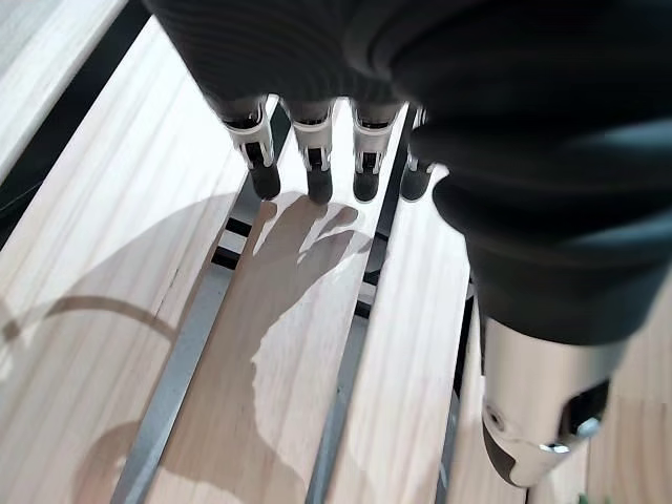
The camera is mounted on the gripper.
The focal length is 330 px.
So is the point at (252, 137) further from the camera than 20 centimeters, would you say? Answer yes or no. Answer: No.
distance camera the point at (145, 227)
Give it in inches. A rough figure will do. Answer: 6 inches.
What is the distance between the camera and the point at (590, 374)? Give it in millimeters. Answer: 75 millimeters.
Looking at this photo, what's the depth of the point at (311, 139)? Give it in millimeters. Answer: 142 millimeters.
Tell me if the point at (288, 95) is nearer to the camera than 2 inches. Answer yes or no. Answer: No.
